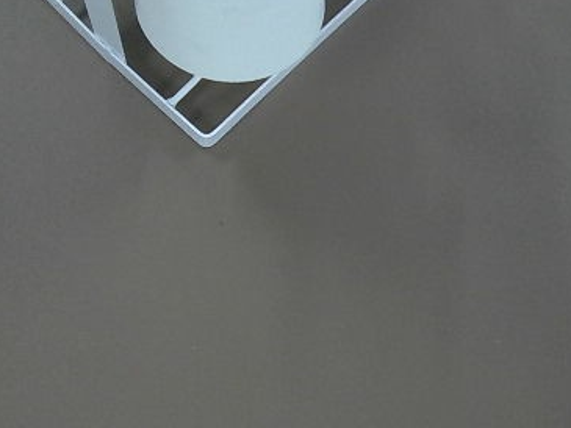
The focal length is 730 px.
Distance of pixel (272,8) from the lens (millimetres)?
257 mm, roughly.
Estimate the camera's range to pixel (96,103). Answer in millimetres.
362 mm from the camera.
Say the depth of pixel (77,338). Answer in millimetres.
Its depth is about 331 mm.
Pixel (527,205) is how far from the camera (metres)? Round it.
Approximately 0.37 m.
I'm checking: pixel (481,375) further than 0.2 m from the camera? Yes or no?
Yes
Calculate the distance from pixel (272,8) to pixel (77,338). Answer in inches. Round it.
Close to 7 in.
